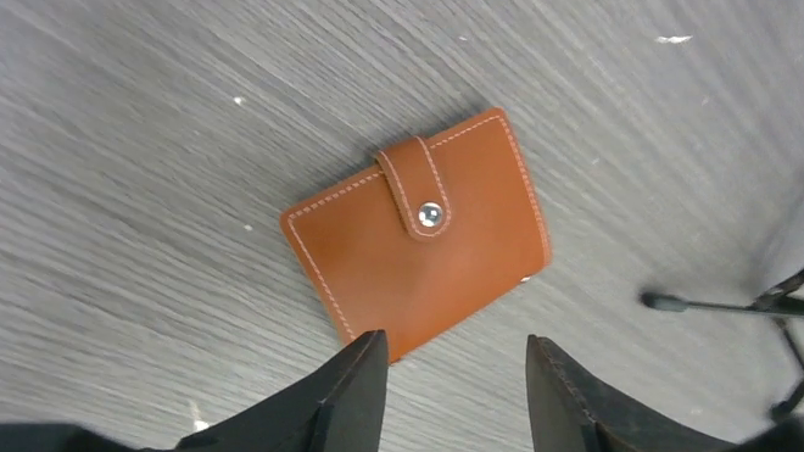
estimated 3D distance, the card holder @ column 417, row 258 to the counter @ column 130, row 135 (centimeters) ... 10.9
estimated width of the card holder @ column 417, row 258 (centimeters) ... 10.3
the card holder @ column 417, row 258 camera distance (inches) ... 8.6
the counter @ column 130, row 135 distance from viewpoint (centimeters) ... 17.4
